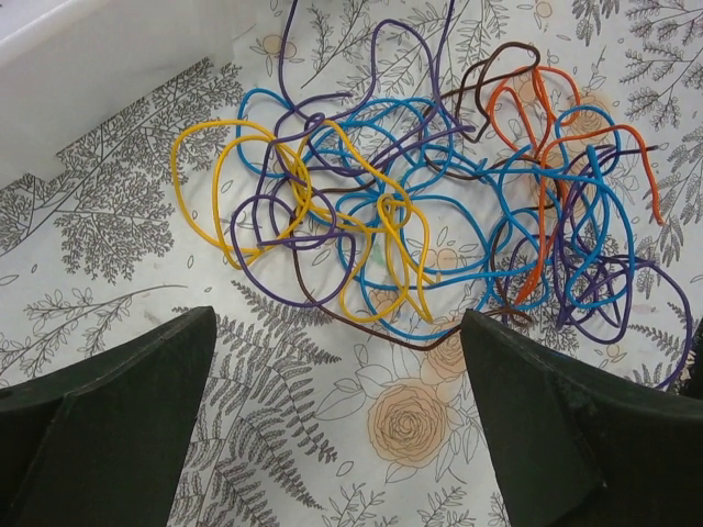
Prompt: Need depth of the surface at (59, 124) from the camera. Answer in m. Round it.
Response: Close to 0.17 m.

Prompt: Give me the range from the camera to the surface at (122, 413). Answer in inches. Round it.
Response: 3 in, roughly.

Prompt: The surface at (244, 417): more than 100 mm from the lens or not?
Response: yes

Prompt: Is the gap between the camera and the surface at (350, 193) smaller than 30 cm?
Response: yes

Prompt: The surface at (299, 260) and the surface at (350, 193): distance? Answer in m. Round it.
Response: The distance is about 0.04 m.

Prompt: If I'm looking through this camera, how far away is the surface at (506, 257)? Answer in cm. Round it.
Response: Roughly 22 cm.

